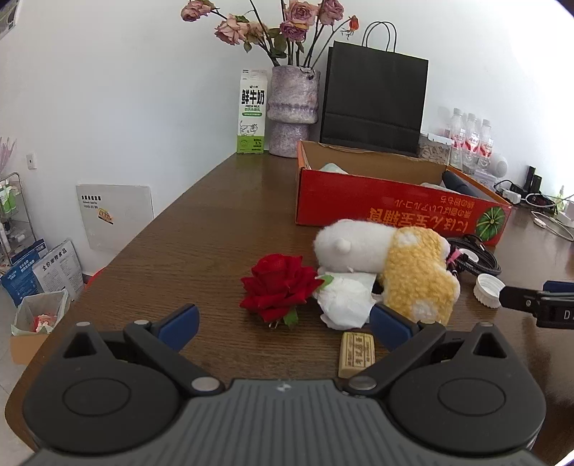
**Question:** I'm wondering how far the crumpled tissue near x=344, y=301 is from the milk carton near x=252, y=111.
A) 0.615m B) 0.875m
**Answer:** A

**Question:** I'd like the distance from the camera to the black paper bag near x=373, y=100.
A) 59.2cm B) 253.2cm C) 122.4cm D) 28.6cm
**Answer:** A

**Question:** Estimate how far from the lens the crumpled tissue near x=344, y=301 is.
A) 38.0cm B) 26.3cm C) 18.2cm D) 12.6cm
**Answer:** C

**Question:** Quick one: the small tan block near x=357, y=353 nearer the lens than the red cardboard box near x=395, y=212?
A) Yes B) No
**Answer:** A

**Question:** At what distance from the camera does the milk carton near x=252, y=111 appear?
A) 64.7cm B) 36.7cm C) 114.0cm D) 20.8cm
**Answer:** A

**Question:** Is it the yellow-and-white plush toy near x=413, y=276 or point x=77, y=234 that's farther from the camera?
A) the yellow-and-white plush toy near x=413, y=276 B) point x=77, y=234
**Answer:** B

